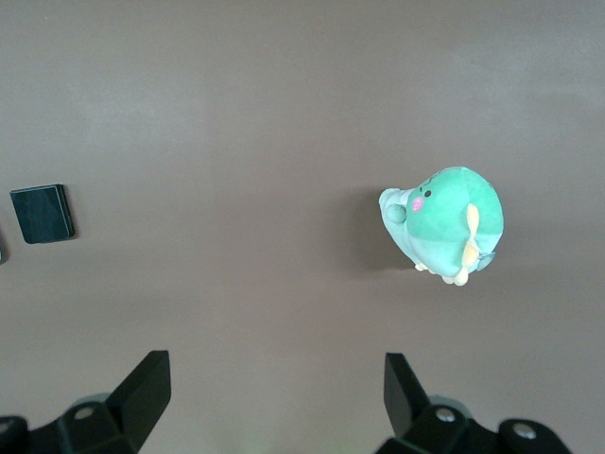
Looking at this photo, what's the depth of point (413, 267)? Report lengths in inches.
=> Roughly 23 in from the viewpoint.
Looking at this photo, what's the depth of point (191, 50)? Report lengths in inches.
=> Roughly 20 in from the viewpoint.
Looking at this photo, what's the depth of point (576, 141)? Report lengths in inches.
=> Roughly 21 in from the viewpoint.
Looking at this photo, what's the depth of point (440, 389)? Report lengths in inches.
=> Roughly 24 in from the viewpoint.
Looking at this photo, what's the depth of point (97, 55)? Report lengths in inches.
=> Roughly 21 in from the viewpoint.
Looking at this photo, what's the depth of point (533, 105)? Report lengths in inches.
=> Roughly 21 in from the viewpoint.
